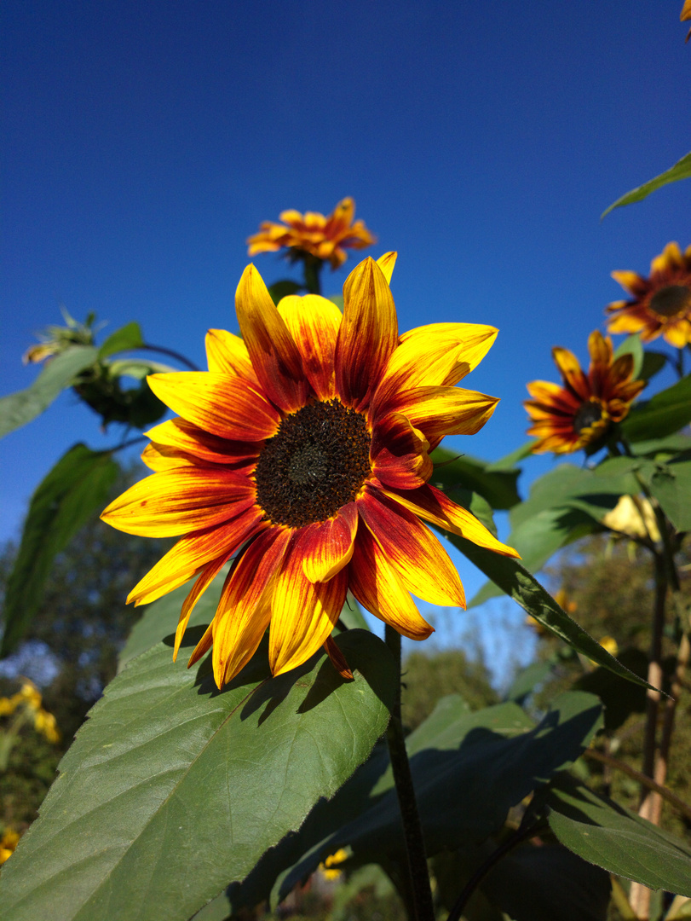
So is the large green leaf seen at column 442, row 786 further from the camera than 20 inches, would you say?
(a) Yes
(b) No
b
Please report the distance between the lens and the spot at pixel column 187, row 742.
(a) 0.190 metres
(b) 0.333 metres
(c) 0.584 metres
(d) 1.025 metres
a
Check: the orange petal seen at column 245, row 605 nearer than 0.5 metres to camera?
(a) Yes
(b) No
a
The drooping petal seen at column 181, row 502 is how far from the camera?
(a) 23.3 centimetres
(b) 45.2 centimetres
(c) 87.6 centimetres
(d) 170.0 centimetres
a
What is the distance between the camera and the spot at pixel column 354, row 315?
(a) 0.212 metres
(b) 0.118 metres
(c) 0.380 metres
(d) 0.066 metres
a
